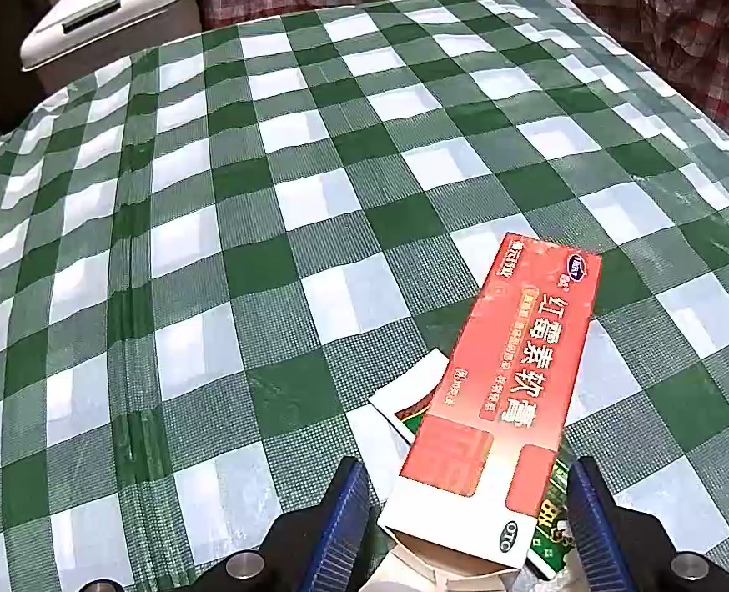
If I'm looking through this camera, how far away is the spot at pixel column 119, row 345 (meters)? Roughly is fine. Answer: approximately 0.18 meters
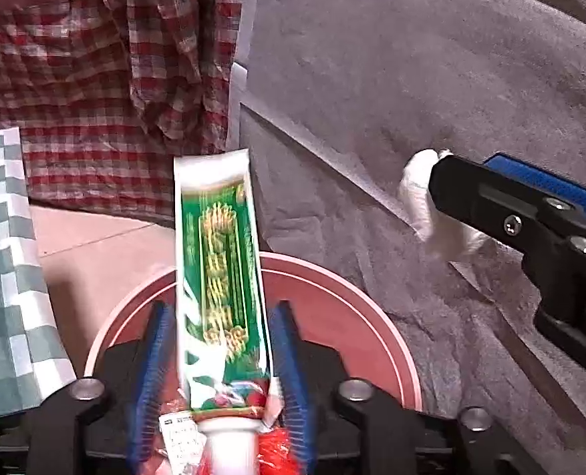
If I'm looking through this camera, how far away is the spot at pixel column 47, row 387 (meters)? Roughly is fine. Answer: approximately 0.20 meters
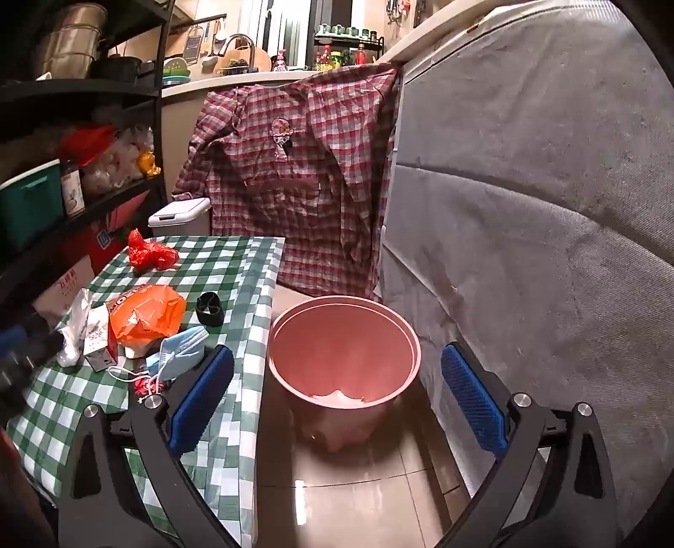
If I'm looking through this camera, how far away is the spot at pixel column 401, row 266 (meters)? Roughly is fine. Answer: approximately 0.52 meters
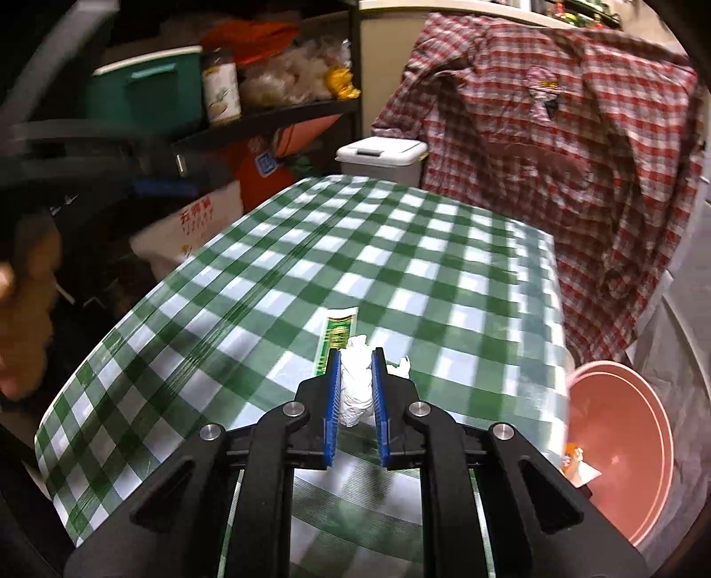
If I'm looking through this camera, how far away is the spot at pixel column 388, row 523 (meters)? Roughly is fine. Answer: approximately 0.12 meters
